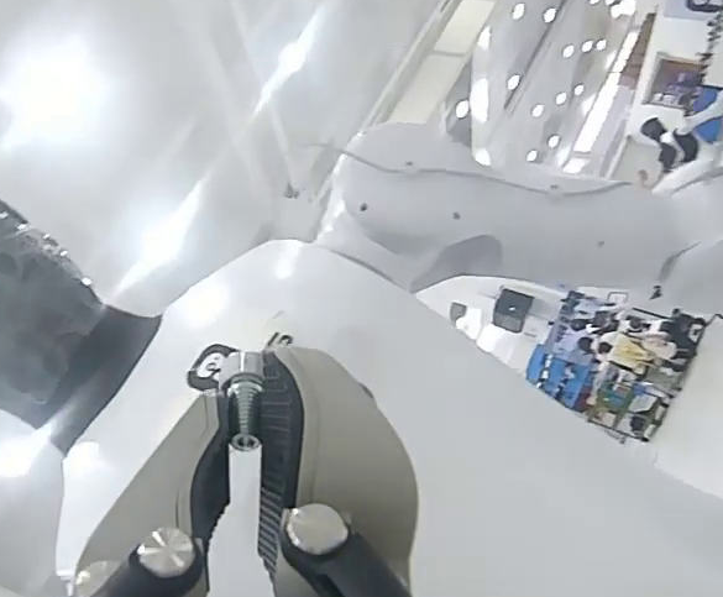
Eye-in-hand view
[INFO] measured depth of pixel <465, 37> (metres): 5.61
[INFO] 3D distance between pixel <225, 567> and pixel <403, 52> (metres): 5.87
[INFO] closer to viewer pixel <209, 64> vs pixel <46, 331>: pixel <46, 331>
